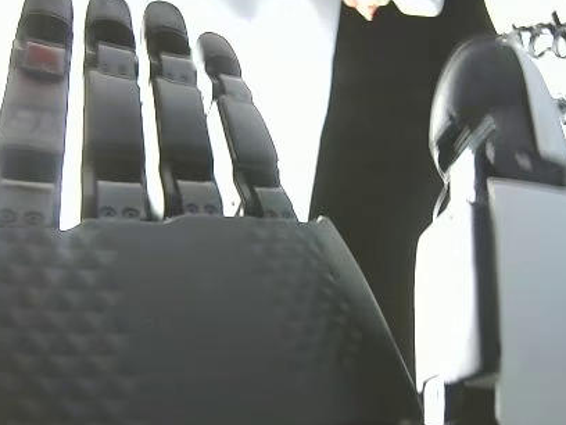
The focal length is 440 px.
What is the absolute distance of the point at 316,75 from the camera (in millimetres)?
649

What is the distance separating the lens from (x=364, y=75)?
2.288ft

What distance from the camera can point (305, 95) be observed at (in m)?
0.642

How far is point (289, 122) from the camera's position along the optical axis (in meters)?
0.634

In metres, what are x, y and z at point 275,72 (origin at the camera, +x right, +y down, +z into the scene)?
(-0.010, -0.189, 0.593)

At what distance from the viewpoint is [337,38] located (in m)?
0.660

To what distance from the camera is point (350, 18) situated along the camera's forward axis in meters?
0.665

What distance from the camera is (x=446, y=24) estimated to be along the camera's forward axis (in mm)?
673

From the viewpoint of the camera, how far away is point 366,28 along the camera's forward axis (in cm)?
68.6

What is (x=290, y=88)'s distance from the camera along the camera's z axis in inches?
24.41
